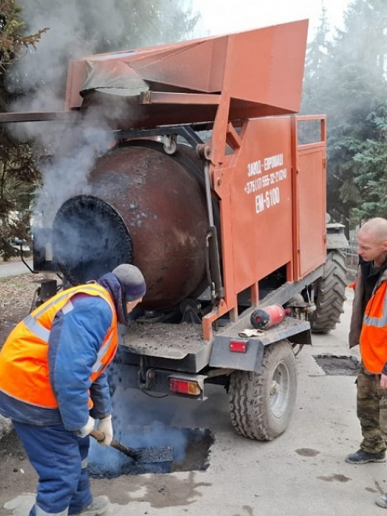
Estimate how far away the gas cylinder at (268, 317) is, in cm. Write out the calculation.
Endpoints: (250, 322), (286, 312)
Actual size ≈ 30.1 cm
Size in the image = √((286 − 250)² + (322 − 312)²) = 37 px
Focal length ≈ 530 px
Distance = focal length × actual size / size in the image = 530 × 30.1 / 37 = 431.2 cm
